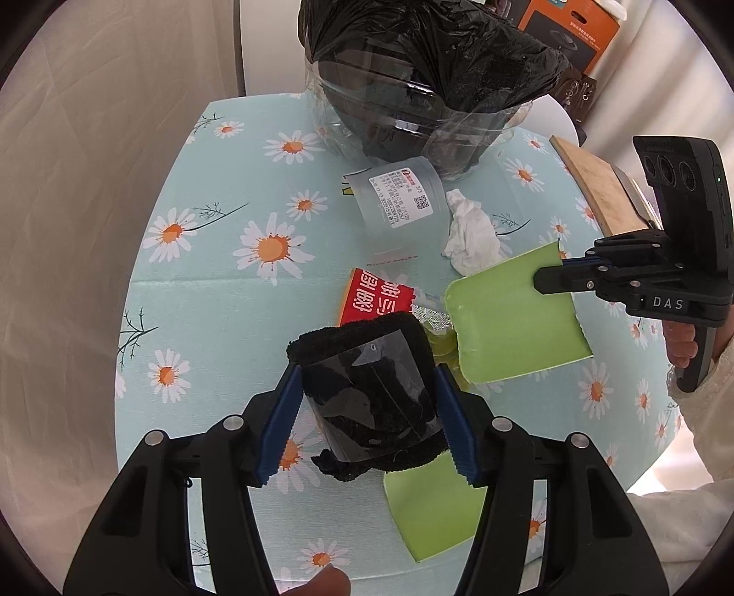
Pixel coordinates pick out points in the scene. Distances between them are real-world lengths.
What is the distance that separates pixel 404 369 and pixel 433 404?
20 mm

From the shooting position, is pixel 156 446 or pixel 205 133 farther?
pixel 205 133

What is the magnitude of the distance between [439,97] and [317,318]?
0.607 feet

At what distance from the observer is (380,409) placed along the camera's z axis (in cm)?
11.0

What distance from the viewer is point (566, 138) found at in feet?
1.36

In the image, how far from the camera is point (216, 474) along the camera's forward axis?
53 millimetres

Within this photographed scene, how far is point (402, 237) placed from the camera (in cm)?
18.1

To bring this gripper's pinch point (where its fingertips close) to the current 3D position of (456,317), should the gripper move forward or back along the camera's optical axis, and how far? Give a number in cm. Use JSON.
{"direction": "forward", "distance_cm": 4.8}

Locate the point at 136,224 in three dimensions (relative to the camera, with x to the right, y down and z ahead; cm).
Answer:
(-46.7, -15.0, 41.9)

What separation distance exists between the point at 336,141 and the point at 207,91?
2.513 feet

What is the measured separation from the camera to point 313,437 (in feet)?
0.56

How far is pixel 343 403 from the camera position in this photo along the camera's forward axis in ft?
0.37

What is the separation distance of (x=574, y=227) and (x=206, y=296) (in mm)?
434

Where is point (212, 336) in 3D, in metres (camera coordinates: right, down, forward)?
(-0.114, 0.028, 0.187)

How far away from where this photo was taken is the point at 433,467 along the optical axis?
17.1cm

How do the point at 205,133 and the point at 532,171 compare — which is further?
the point at 532,171

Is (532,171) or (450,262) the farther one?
(532,171)

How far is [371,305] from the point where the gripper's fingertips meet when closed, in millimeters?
72

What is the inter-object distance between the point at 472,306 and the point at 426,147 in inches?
5.31

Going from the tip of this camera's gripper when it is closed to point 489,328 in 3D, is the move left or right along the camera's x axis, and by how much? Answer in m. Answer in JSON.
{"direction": "right", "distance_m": 0.081}

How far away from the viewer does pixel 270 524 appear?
14.1 centimetres

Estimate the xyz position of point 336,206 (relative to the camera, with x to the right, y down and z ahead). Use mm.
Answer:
(-28, -83, 247)

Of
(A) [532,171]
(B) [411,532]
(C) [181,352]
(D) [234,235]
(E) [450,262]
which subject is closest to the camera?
(B) [411,532]

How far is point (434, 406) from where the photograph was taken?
4.35 inches

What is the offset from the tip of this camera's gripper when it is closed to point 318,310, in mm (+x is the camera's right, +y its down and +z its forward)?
(-35, -26, 77)

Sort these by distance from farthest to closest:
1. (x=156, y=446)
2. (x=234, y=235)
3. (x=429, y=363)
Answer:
(x=234, y=235), (x=429, y=363), (x=156, y=446)

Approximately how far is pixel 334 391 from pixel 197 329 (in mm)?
138
